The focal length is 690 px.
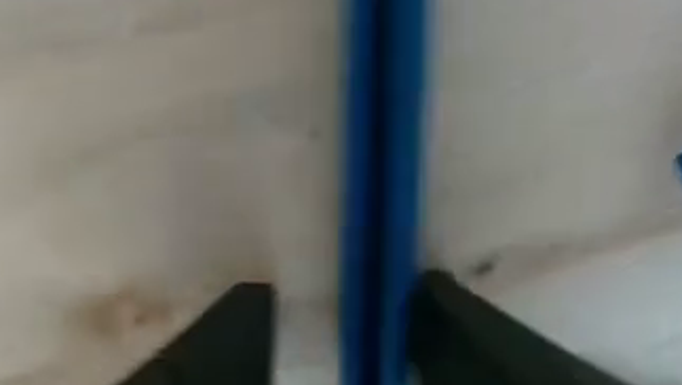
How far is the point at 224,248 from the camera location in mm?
89

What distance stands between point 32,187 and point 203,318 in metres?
0.028

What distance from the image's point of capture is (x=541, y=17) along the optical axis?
7.7 cm

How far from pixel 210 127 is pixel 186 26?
1.3 cm

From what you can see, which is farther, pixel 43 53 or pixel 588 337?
pixel 588 337

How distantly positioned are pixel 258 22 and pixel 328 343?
43 mm

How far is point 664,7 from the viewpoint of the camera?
82 mm

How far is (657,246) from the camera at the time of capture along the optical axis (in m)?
0.089

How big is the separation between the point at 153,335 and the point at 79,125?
0.031m

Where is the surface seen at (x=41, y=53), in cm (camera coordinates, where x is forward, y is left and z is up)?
(7.9, 3.6, 1.7)

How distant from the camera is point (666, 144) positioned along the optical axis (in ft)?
0.278

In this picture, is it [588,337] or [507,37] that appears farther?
[588,337]

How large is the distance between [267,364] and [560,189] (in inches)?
1.70

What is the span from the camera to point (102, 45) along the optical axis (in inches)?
3.09

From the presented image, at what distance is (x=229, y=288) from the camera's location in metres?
0.090

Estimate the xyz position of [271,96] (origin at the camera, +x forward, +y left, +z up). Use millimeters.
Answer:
(79, 8, 11)

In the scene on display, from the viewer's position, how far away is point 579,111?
8.2cm

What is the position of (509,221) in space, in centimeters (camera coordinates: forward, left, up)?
(9.2, -2.2, -0.4)

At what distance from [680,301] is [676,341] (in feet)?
0.035

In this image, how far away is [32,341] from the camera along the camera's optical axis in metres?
0.093
